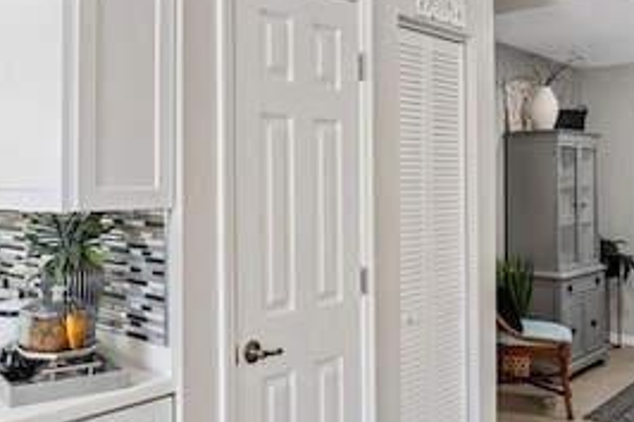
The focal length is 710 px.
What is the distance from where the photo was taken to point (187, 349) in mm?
1952

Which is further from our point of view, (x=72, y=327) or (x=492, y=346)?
(x=492, y=346)

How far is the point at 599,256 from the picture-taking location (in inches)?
252

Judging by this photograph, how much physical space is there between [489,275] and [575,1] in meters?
1.80

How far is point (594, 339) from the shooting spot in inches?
230

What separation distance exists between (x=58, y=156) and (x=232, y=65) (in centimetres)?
61

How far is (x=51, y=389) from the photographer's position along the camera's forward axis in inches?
67.7

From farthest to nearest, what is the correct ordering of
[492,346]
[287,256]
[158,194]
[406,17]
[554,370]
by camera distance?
1. [554,370]
2. [492,346]
3. [406,17]
4. [287,256]
5. [158,194]

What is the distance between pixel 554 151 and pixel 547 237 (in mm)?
624

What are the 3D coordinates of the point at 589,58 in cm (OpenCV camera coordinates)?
(228, -131, 637)

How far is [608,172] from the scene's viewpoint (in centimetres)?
695

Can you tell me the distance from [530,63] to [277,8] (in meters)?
4.23

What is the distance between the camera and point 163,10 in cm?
188

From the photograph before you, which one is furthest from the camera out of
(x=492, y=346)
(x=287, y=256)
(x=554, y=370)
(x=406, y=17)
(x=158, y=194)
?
(x=554, y=370)

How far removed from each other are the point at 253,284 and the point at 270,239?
155mm

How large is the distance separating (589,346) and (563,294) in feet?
2.12

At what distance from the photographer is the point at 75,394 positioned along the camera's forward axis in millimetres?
1743

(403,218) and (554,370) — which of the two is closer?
(403,218)

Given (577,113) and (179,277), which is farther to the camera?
(577,113)

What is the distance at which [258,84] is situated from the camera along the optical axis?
2158 mm

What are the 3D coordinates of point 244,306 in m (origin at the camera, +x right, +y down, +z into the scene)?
(-0.23, 0.28, 2.13)

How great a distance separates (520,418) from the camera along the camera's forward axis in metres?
4.63

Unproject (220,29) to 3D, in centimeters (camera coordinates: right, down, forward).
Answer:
(-28, -52, 202)
